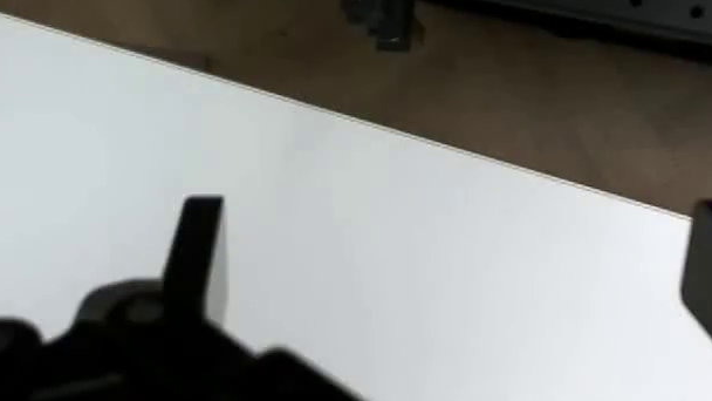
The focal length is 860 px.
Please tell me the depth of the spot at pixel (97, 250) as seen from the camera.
22.7 inches
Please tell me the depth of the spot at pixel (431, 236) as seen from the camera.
21.4 inches
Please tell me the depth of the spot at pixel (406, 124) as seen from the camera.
52.3 inches
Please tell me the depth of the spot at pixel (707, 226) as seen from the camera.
6.2 inches
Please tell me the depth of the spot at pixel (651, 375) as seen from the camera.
21.2 inches
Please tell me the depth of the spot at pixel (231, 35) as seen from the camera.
53.1 inches
